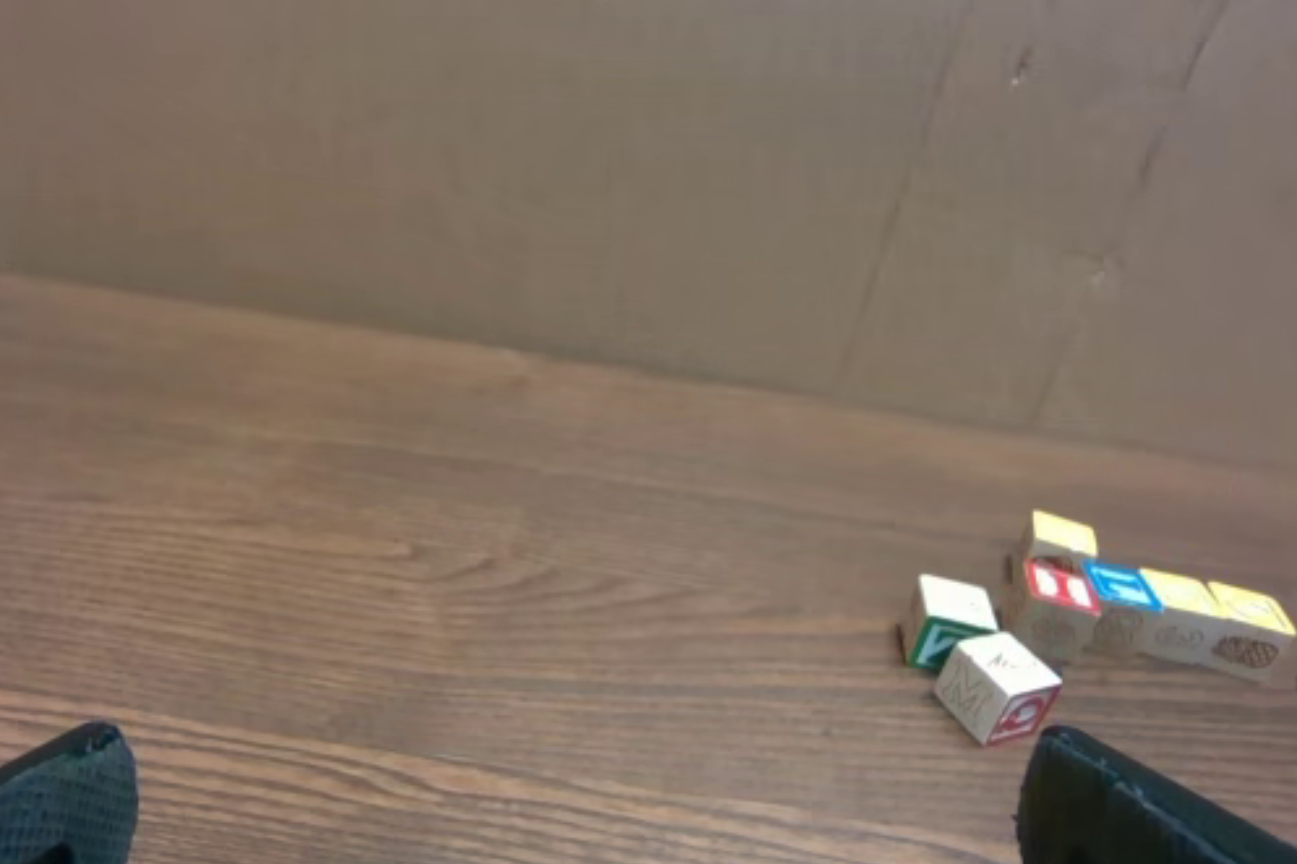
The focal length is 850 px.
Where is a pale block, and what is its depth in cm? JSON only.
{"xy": [1259, 630], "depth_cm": 38.8}
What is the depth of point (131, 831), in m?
0.09
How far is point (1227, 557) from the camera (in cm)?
50.0
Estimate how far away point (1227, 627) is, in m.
0.39
